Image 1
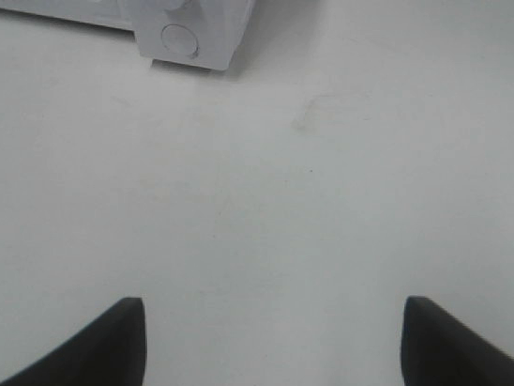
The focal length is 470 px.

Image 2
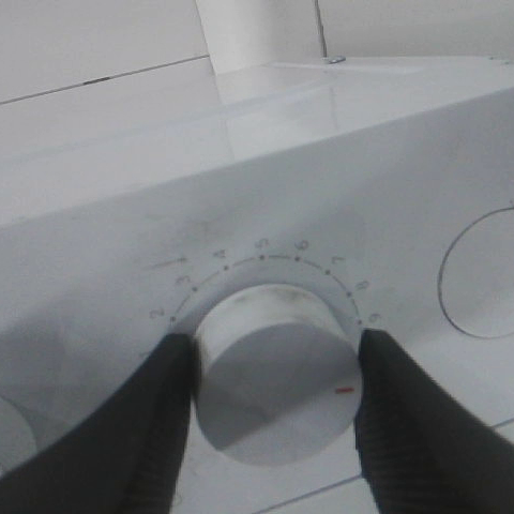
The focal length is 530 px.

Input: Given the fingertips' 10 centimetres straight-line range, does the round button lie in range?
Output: yep
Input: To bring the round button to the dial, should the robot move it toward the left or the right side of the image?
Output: left
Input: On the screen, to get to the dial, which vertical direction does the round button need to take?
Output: down
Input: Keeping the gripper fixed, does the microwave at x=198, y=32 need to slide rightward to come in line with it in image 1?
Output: yep
